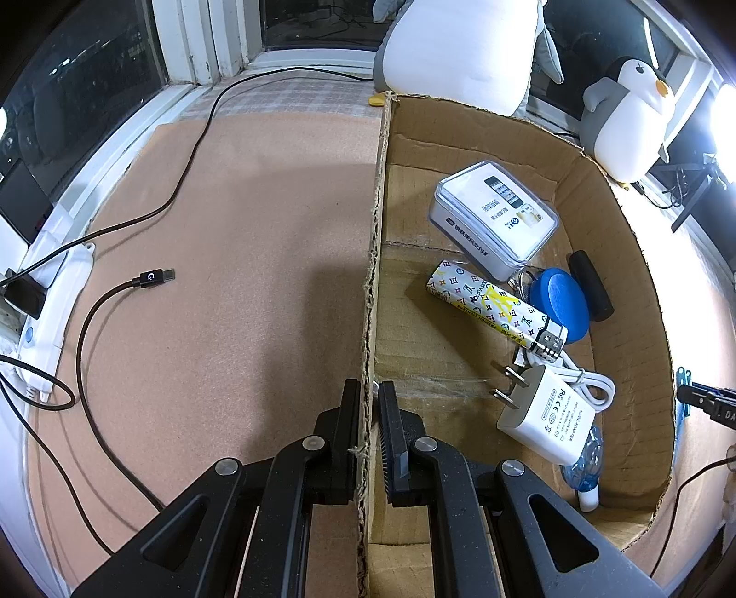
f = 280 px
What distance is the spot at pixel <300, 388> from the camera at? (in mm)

It's 136 mm away.

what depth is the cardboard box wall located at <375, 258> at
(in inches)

Roughly 3.8 in.

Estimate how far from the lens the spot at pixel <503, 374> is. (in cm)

The spot at pixel <503, 374> sits about 14.2 cm away.

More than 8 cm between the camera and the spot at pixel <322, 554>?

yep

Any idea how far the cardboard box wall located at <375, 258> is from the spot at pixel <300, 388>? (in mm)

The distance is about 78 mm.

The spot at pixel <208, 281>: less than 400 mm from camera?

yep

